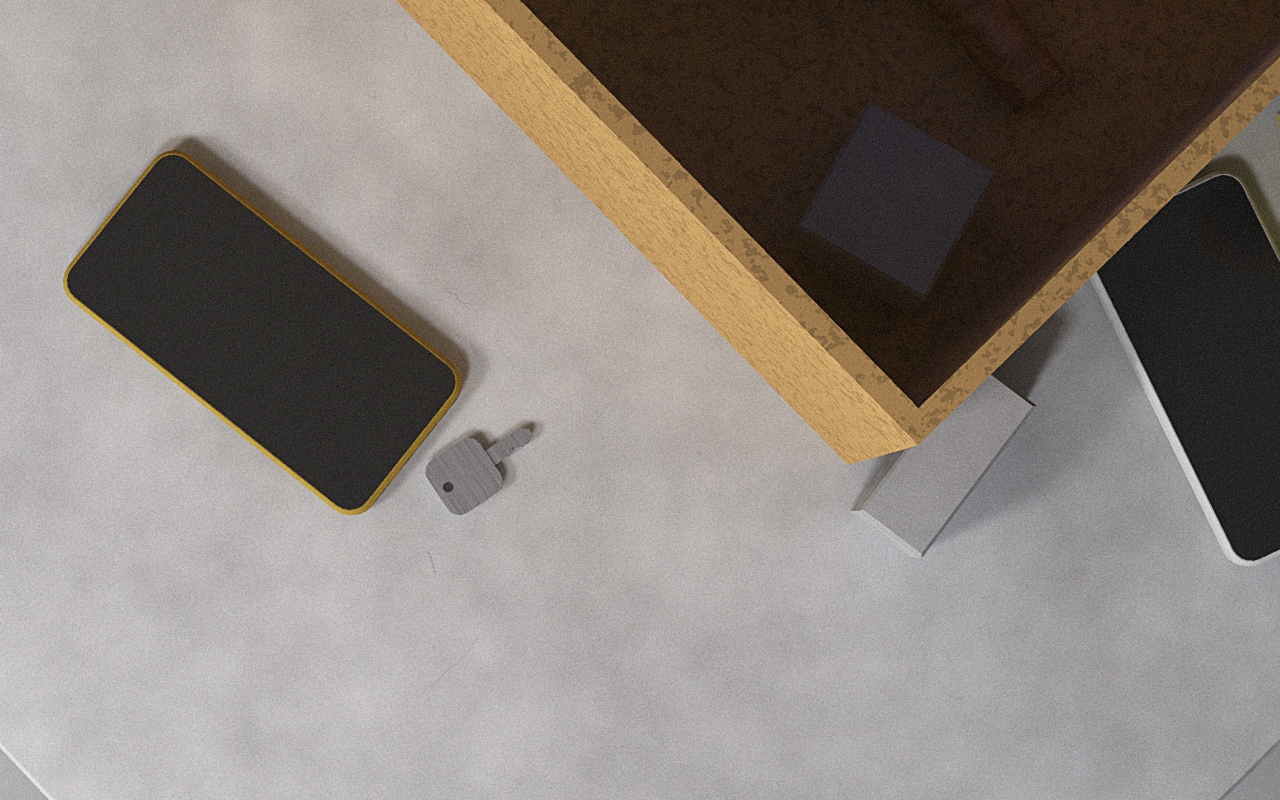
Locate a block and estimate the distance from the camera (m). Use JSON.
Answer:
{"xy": [891, 208], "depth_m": 0.764}

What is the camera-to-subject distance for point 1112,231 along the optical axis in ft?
1.96

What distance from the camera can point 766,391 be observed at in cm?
81.7

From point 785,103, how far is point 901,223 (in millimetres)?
84

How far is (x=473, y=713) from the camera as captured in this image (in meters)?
0.81

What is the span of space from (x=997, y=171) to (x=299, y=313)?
0.891ft

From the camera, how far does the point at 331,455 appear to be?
0.81m

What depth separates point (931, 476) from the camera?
777 mm

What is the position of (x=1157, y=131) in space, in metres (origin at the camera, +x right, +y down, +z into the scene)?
(0.198, -0.103, 0.818)

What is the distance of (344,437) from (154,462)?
75 mm

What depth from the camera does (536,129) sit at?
77.4 centimetres

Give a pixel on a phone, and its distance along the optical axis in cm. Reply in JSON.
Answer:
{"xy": [1209, 351], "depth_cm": 80.8}

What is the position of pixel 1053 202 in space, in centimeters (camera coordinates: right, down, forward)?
(15.8, -7.5, 81.7)

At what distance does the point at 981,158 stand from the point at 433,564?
26.1 centimetres

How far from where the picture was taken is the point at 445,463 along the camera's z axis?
813 millimetres

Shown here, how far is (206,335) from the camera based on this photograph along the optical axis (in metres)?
0.81
